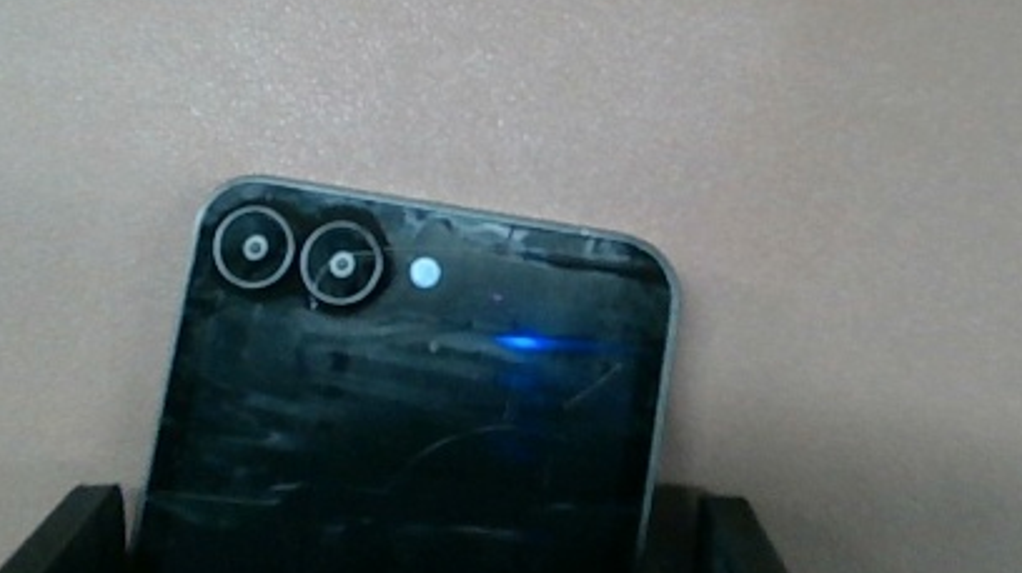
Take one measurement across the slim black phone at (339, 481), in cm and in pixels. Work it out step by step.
Actual size ~ 7.2 cm
Opposite edges: (156, 452), (641, 531)
Size in pixels = sqrt((641 - 156)**2 + (531 - 452)**2) = 491 px
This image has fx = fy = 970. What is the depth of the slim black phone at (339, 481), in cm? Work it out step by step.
Distance from the camera = focal length * actual size / size in pixels = 970 * 7.2 / 491 = 14.2 cm
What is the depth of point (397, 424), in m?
0.141
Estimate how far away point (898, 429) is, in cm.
14.7
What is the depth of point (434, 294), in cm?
14.4
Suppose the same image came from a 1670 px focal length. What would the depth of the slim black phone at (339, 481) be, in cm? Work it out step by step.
Distance from the camera = focal length * actual size / size in pixels = 1670 * 7.2 / 491 = 24.5 cm
